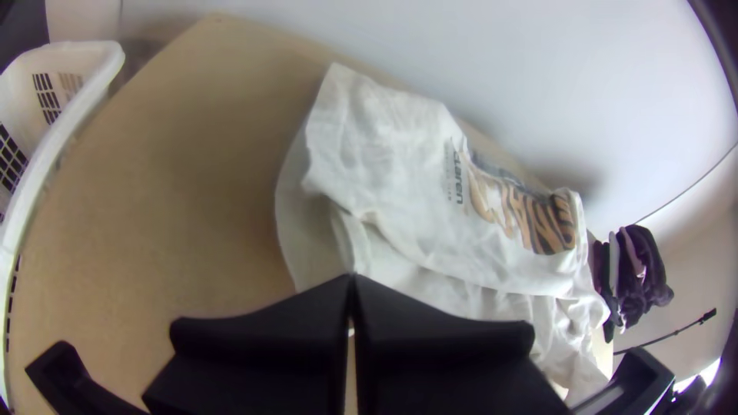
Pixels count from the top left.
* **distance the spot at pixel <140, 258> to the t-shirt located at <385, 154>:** 20.6 cm.
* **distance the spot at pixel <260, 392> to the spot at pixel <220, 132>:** 21.2 cm.
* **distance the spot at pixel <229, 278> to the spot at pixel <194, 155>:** 10.1 cm.
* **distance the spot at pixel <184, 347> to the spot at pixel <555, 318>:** 45.2 cm.
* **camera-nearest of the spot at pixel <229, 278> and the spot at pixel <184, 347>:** The spot at pixel <184, 347>.
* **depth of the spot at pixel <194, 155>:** 18.0 cm.
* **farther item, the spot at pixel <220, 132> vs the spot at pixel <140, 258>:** The spot at pixel <220, 132>.
